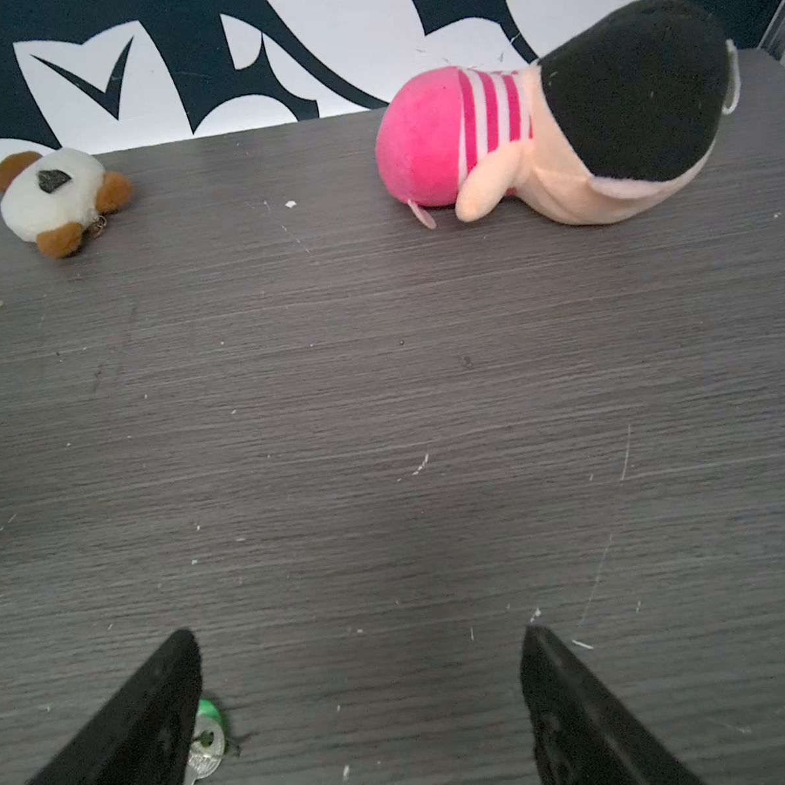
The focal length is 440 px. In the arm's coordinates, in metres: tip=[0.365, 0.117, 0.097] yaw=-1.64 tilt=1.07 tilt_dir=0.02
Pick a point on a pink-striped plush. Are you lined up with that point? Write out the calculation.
Pink-striped plush: pixel (544, 129)
Spot straight below the gripper: (393, 677)
Offset right in the picture ≈ 0.097 m
Offset up in the picture ≈ 0.232 m
Picture right, in the arm's axes = (cos(yaw), sin(yaw)) = (cos(-1.64), sin(-1.64)) = (-0.069, -0.998)
Picture up, in the arm's axes = (-sin(yaw), cos(yaw)) = (0.998, -0.069)
Move = offset right * picture right + offset up * picture up = 0.097 * (-0.069, -0.998) + 0.232 * (0.998, -0.069) = (0.225, -0.113) m
Goal = tip + move = (0.365, 0.117) + (0.225, -0.113) = (0.590, 0.004) m
Length of the move = sqrt(0.225^2 + (-0.113)^2) = 0.252 m
Lined up (within 0.02 m)? 0.252 >= 0.02, so no
